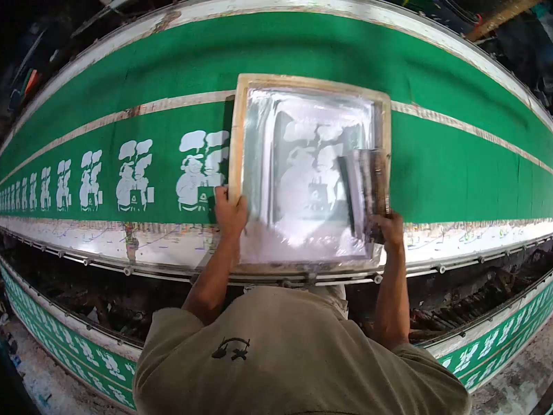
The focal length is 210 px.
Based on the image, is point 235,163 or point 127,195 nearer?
point 235,163

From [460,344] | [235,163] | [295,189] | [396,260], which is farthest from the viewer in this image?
[460,344]

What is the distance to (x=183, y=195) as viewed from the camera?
64.1cm

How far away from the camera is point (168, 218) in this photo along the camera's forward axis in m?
0.651

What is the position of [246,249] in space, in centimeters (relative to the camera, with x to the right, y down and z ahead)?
(-9.0, 12.2, 60.6)

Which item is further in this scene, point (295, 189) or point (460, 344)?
point (460, 344)

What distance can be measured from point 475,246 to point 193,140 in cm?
121.0

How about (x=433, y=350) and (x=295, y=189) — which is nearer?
(x=295, y=189)

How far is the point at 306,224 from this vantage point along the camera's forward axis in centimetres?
60.8

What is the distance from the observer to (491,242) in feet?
2.006

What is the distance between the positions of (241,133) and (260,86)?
0.502 feet

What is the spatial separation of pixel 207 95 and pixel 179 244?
1.638 ft

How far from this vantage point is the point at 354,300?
1.476m

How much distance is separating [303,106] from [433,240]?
663 mm

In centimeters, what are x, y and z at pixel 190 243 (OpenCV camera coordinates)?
(-28.0, 11.4, 64.5)

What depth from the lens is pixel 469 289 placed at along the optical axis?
4.430 ft

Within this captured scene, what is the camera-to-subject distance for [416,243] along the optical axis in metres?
0.635

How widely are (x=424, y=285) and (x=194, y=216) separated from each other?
1721mm

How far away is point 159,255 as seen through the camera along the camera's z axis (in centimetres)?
65.4

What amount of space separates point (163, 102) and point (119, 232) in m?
0.505

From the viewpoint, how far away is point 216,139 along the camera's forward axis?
0.634 m

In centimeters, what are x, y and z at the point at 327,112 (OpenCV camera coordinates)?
(14.4, -28.0, 56.8)

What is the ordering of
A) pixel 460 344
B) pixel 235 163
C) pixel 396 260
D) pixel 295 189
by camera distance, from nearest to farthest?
1. pixel 396 260
2. pixel 235 163
3. pixel 295 189
4. pixel 460 344
